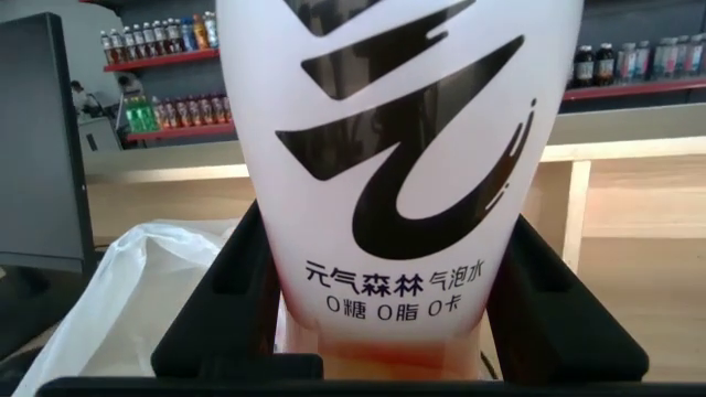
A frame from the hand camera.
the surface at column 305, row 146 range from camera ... 60 mm
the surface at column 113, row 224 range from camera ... 687 mm
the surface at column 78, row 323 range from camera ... 339 mm
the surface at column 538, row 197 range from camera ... 477 mm
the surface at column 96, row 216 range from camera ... 681 mm
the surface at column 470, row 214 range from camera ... 68 mm
